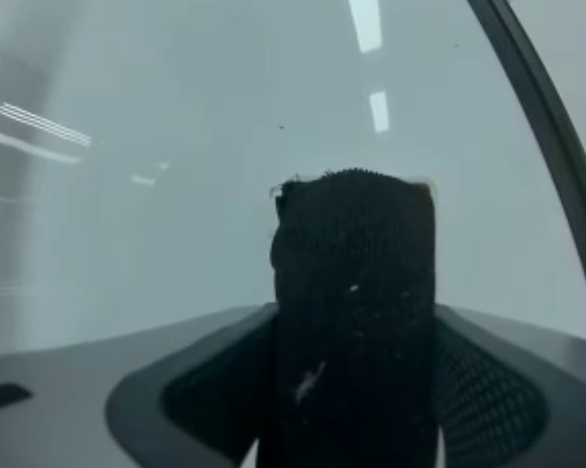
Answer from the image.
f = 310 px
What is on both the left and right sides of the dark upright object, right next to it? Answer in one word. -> Gripper
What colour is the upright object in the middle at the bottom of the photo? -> It is black.
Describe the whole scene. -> A gripper's jaws are on either side of a dark upright object with a rough top edge. Behind it is a pale, shiny surface with bright light reflections, and a dark curved edge runs down the upper right.
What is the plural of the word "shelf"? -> Shelves
What depth would a depth sensor at the camera report for the spot at 352,330? Reply in plain English. -> 90 mm, roughly.
For the spot at 119,101 and the spot at 376,379, which is farther from the camera? Reply in plain English. -> The spot at 119,101 is the farther one.
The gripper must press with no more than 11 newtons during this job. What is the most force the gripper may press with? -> The gripper may press with at most 11 newtons.
